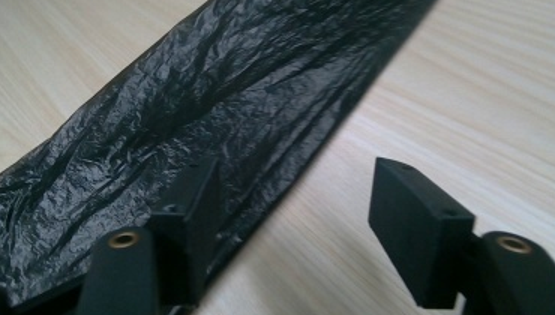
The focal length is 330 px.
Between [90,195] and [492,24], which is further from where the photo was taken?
[492,24]

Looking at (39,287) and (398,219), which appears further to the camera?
(39,287)

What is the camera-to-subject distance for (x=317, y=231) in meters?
0.124

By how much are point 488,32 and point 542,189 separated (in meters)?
0.087

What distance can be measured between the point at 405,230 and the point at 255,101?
0.101 m

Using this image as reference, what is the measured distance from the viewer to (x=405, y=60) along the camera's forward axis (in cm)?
16.3

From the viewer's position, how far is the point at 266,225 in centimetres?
12.7

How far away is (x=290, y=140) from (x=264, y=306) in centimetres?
6.9

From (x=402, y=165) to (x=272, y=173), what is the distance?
0.060 meters

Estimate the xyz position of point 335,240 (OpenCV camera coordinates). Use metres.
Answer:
(0.021, 0.031, 0.122)

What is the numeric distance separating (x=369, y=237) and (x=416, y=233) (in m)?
0.048

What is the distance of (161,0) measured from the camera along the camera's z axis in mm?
215

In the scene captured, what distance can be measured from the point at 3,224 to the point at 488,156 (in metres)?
0.206

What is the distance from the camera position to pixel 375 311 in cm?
10.8

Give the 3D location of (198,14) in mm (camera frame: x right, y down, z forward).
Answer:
(-49, -89, 200)

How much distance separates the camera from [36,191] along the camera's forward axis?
0.144 m

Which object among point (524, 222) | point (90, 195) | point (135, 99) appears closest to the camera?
point (524, 222)

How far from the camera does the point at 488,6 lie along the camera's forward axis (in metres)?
0.176

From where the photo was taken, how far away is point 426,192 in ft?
0.252

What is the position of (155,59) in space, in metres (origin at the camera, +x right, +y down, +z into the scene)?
(-0.070, -0.056, 0.182)

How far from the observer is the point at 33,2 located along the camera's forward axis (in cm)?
23.4

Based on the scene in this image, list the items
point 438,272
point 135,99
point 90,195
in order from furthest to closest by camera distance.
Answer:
point 135,99, point 90,195, point 438,272

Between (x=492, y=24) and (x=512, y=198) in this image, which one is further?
(x=492, y=24)
